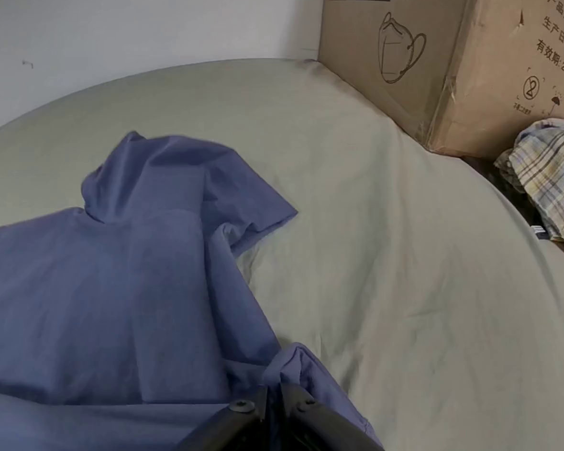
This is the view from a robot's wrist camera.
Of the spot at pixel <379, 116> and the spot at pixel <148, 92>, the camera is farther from the spot at pixel <148, 92>.
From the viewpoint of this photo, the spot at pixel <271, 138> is 0.298 m away.
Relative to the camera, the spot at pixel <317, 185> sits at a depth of 0.235 m.
